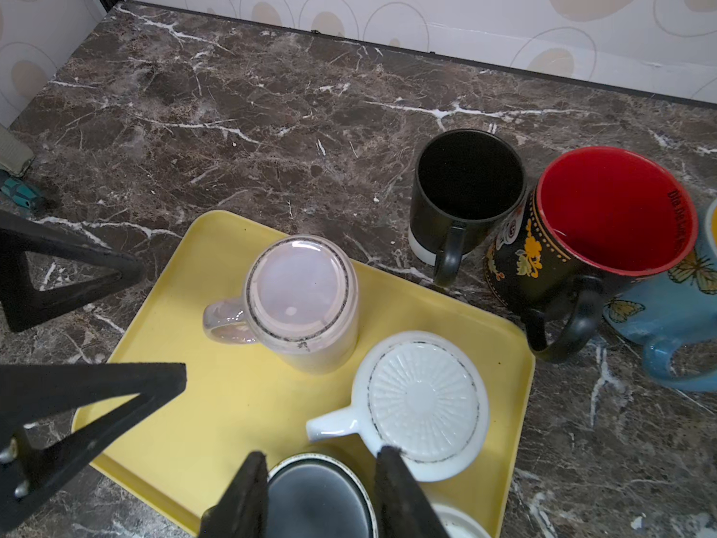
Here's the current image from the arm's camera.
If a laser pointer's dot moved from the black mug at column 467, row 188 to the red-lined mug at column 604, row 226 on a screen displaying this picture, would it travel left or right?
right
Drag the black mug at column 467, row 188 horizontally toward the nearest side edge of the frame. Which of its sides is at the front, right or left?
right
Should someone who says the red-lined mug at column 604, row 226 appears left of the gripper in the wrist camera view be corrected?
yes
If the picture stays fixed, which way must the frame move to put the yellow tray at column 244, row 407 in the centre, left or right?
left
